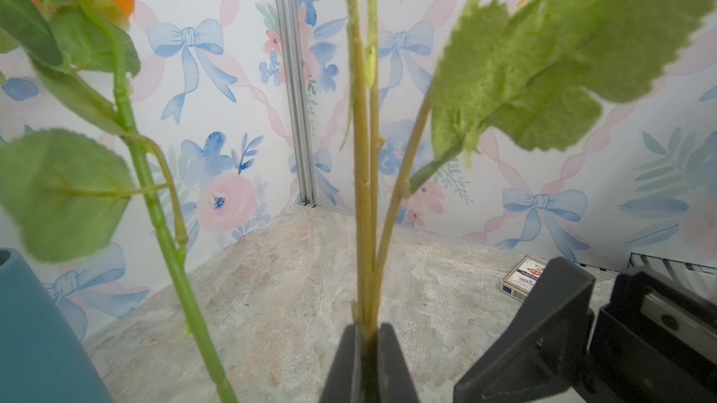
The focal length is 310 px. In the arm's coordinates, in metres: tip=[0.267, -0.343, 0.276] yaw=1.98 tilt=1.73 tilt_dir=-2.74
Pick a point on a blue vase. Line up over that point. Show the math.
Blue vase: pixel (16, 373)
Spot straight below the gripper: (364, 342)
Error right in the image: about -0.272 m
Error up in the image: about 0.105 m (as if seen from straight overhead; perspective puts the point's pixel below the landing spot)
Image right, in the arm's axes = (cos(yaw), sin(yaw)) = (cos(1.98), sin(1.98)) = (-0.398, 0.917)
Image up, in the arm's axes = (-sin(yaw), cos(yaw)) = (-0.917, -0.398)
Move = error right * image right + error up * image up = -0.272 * (-0.398, 0.917) + 0.105 * (-0.917, -0.398) = (0.012, -0.291) m
Target = tip + move = (0.267, -0.343) + (0.012, -0.291) = (0.279, -0.634) m
Length of the move = sqrt(0.012^2 + (-0.291)^2) = 0.291 m
Lined up before moving (within 0.02 m)? 0.291 >= 0.02, so no
